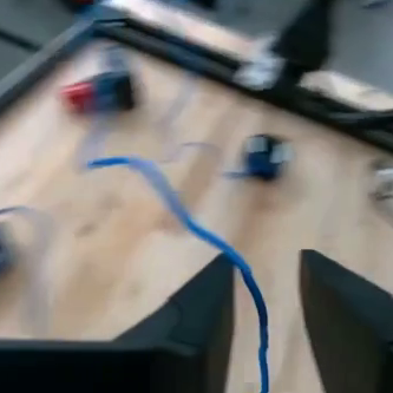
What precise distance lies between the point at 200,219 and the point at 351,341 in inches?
17.69

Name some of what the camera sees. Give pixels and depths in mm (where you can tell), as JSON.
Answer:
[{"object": "spool", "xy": [260, 157], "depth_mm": 552}, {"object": "wire", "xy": [190, 222]}]

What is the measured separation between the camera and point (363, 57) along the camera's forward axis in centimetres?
225.2

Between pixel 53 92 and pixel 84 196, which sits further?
pixel 53 92

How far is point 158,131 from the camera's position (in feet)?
1.967

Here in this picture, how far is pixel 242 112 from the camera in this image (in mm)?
658

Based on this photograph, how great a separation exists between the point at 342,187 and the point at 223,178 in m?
0.194

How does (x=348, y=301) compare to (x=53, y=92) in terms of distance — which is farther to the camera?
(x=53, y=92)

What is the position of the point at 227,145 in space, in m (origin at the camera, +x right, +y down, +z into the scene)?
(0.049, -0.080, 0.605)

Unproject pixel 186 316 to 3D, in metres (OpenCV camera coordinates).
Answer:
(-0.002, 0.021, 0.067)

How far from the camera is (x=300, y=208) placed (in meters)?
0.551

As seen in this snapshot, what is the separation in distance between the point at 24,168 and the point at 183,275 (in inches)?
10.10

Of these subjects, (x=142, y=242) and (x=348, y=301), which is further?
(x=142, y=242)

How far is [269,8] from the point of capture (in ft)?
7.978

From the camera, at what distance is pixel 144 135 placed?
23.29 inches

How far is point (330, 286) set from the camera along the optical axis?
78 millimetres

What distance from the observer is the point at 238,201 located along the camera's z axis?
543mm

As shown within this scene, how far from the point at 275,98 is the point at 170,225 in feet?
1.070
